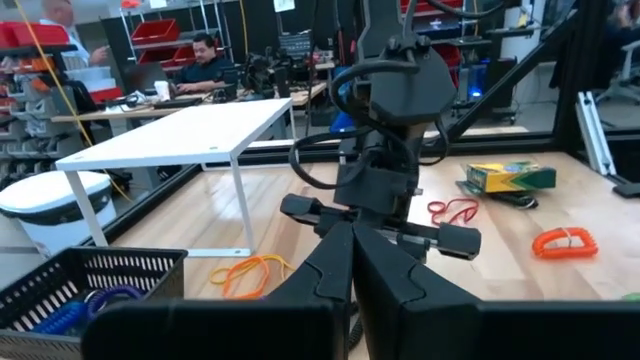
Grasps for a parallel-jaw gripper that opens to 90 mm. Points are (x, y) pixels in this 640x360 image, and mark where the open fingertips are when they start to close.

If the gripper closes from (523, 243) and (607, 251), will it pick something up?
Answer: Yes

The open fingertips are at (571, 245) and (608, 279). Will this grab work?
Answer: No

